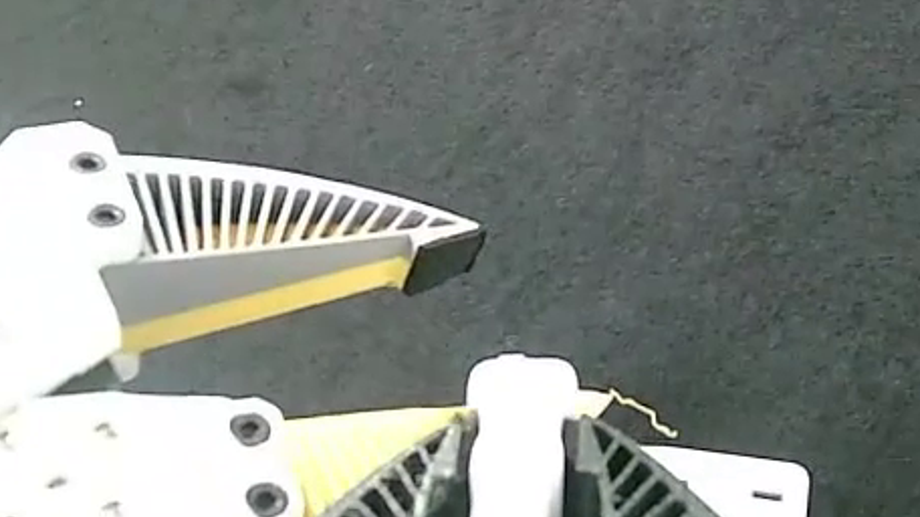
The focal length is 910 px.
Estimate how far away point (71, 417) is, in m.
0.114
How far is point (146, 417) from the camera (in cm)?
11.6
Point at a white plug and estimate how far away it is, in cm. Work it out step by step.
Pixel: (523, 394)
Opposite edges: (470, 477), (564, 478)
Span in pixels = sqrt((564 - 470)**2 + (478 - 477)**2) = 94 px
True span ~ 1.3 cm
Depth = focal length * true span / span in pixels = 910 * 1.3 / 94 = 12.6 cm
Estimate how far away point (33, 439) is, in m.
0.111
